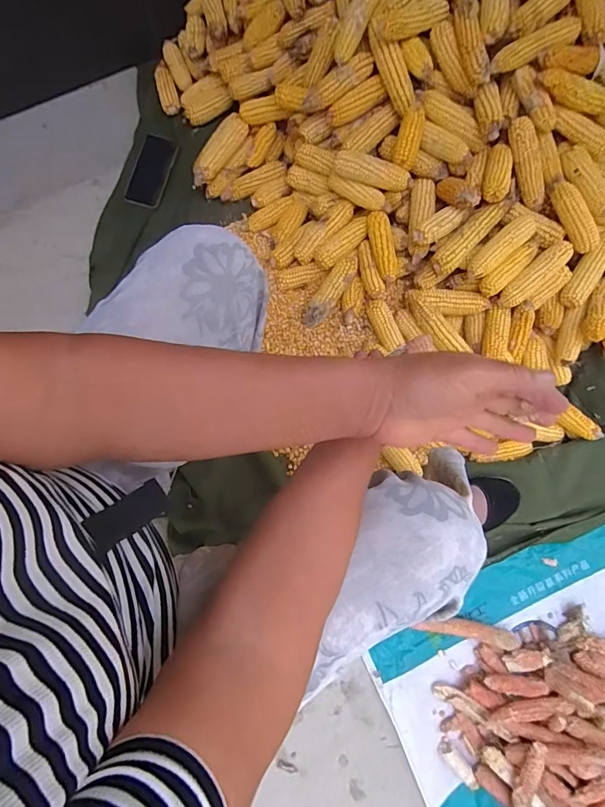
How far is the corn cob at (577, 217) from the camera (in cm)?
78.1
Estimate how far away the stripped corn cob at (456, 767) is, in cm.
73.9
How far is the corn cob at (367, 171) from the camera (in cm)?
81.8
